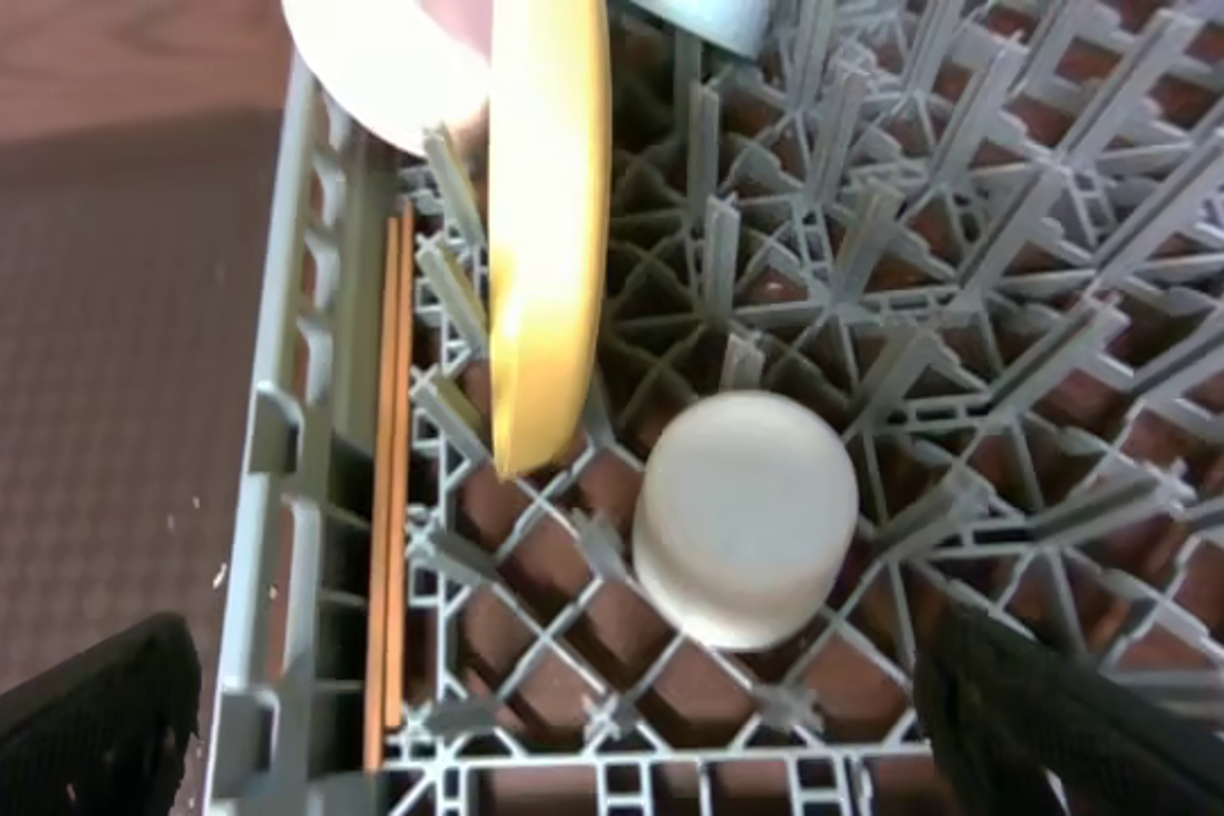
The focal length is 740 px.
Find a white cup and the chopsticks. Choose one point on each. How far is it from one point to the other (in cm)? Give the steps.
White cup: at (749, 520), depth ≈ 19.9 cm
Chopsticks: at (386, 499), depth ≈ 30.7 cm
Difference across the image ≈ 12.2 cm
Depth difference = 30.7 - 19.9 = 10.8 cm
Distance = sqrt(difference across the image^2 + depth difference^2) = sqrt(12.2^2 + 10.8^2) = 16.3 cm
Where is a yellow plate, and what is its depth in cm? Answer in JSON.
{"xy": [547, 227], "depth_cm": 17.7}
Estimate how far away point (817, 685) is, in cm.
27.6
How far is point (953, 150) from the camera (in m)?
0.304
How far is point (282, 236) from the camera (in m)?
0.269
